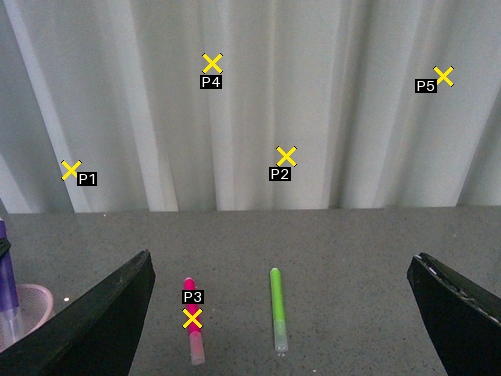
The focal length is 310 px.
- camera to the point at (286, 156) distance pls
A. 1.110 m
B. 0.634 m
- B
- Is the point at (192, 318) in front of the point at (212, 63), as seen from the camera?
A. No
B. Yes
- B
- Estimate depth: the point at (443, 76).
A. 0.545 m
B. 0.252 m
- A
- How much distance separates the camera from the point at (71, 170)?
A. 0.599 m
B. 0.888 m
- A
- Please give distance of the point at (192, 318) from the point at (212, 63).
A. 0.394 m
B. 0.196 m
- A
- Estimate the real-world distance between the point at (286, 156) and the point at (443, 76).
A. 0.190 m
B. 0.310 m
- B
